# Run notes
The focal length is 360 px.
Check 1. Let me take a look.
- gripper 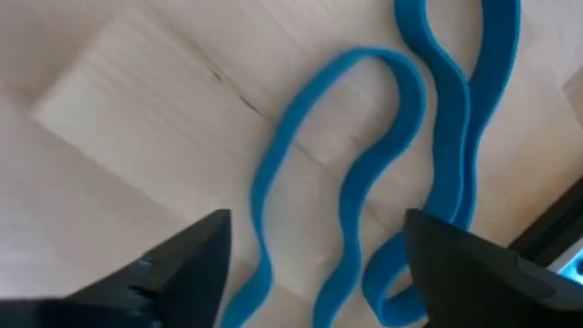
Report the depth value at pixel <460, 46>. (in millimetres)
132 mm

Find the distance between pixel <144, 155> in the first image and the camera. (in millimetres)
118 mm

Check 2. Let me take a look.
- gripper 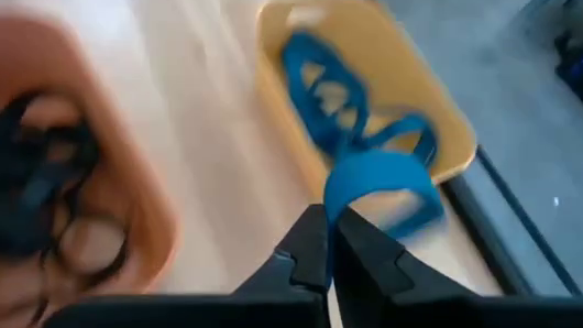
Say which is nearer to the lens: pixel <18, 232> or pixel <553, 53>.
Pixel <18, 232>

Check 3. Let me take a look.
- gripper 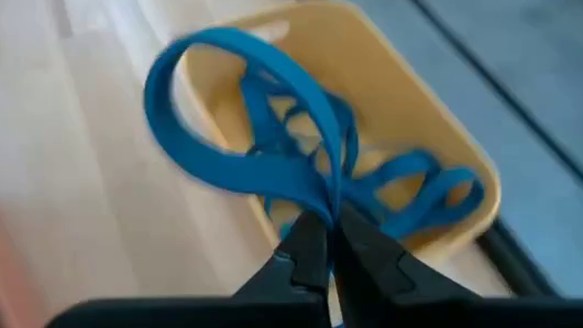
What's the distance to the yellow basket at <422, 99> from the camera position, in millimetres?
250 mm

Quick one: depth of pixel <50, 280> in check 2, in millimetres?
230 mm

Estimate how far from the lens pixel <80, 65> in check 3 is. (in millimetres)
315 mm

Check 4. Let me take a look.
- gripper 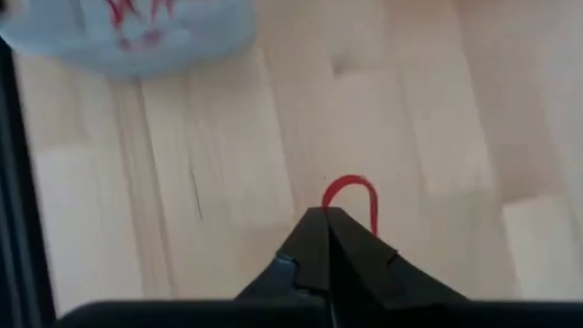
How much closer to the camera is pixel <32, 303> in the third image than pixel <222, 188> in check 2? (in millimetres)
84 mm

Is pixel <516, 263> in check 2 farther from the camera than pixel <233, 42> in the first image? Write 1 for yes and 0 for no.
1

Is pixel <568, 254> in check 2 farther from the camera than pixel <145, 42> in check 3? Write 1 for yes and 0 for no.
1

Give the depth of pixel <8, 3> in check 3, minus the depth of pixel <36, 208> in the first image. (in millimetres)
222 mm

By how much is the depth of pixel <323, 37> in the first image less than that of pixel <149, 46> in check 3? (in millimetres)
217 mm

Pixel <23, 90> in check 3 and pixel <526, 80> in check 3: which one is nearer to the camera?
Pixel <23, 90> in check 3

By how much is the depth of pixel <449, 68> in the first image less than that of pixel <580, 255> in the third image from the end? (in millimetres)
1484 mm

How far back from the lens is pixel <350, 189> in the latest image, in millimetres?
256 mm

